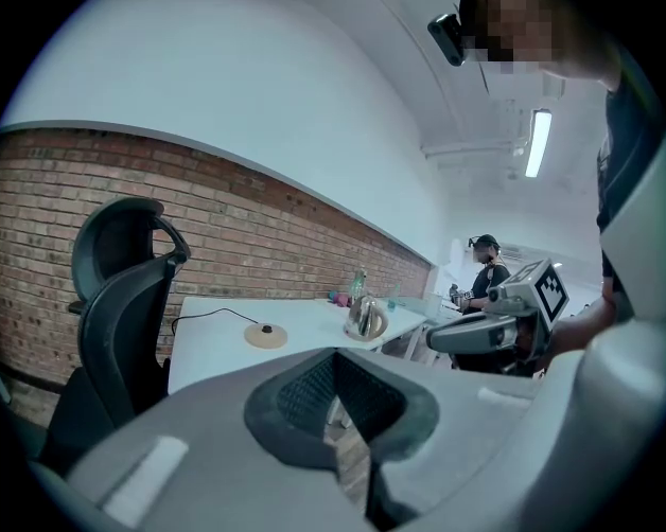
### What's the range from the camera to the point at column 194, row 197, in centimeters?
Around 59.0 cm

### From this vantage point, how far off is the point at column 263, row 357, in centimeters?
Around 42.6 cm

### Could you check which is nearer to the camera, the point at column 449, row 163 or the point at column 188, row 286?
The point at column 188, row 286

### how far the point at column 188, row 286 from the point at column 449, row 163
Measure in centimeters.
Around 371.5 cm

